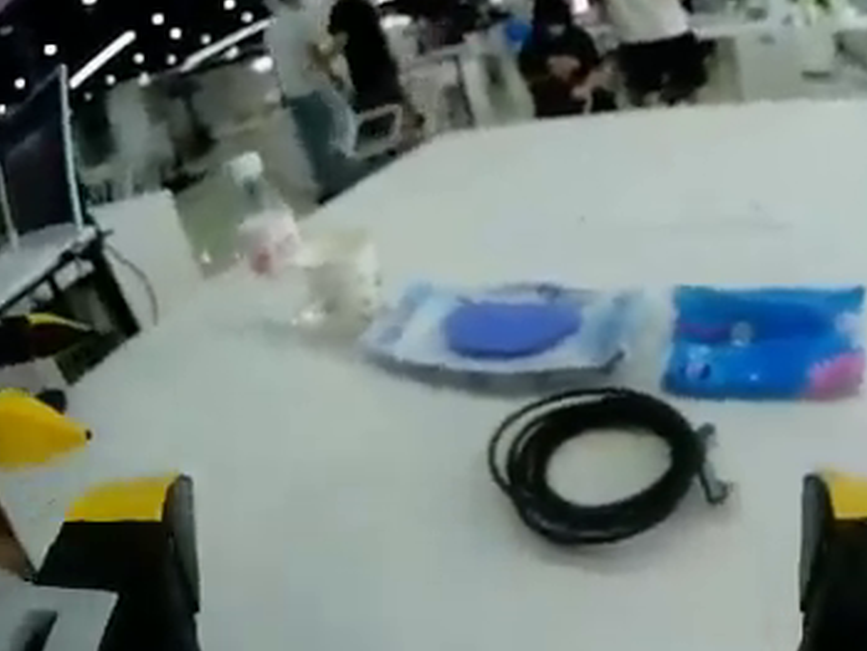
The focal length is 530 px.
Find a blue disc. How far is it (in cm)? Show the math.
Position in the image: (485, 326)
Edge pixels: (443, 329), (577, 329)
Apparent size = 577 - 443 = 134 px
Physical size ≈ 10.6 cm
Distance from the camera = focal length * physical size / apparent size = 530 * 10.6 / 134 = 41.9 cm
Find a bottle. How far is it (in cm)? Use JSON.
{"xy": [269, 232], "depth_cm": 46.5}
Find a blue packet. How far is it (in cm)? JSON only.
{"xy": [744, 344], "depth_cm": 30.8}
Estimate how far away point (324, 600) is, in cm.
21.6
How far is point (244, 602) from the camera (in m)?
0.215
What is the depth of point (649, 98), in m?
2.626
